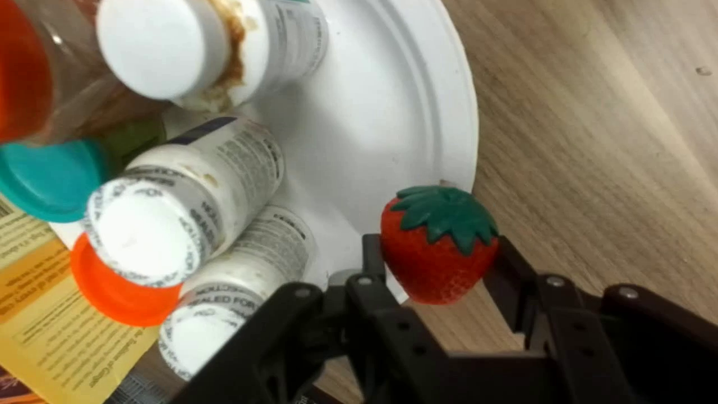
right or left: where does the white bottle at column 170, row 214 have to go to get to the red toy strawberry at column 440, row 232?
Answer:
right
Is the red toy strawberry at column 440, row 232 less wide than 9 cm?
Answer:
Yes
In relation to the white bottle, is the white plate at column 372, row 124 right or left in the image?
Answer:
right
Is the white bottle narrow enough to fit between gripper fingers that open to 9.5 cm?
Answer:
Yes
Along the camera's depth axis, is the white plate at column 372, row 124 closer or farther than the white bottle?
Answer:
farther
